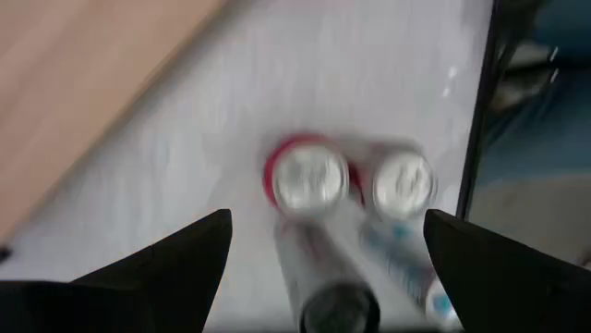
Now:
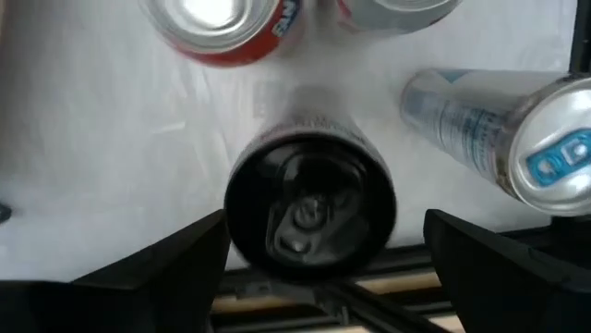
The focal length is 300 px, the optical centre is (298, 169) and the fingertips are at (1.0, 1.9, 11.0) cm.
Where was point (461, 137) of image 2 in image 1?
[402, 275]
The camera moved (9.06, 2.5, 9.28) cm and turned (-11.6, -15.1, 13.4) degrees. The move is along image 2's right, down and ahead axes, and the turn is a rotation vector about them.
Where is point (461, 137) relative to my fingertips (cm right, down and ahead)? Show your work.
Match in image 1: (402, 275)
Lens distortion: small
Without the rotation = (402, 275) rotated by (11.6, 15.1, -13.4) degrees = (512, 182)
Disparity in x = 512 - 461 = 51 px
Pixels from centre = 512 - 298 = 214 px
Depth = (focal length * move right - pixels from centre * move ahead) / disparity = (300 * 9.06 - 214 * 9.28) / 51 = (2718 - 1985.92) / 51 = 732.08 / 51 = 14.4 cm
Right of the camera = (x - centre x) * depth / focal length = (461 - 298) * 14.4 / 300 = 7.8 cm
Down from the camera = (y - centre y) * depth / focal length = (137 - 169) * 14.4 / 300 = -1.5 cm
From the fingertips = (right, down, depth) - fingertips = (7.8, -1.5, 14.4) - (1.0, 1.9, 11.0) = (6.8, -3.4, 3.4) cm
Between the fingers? no
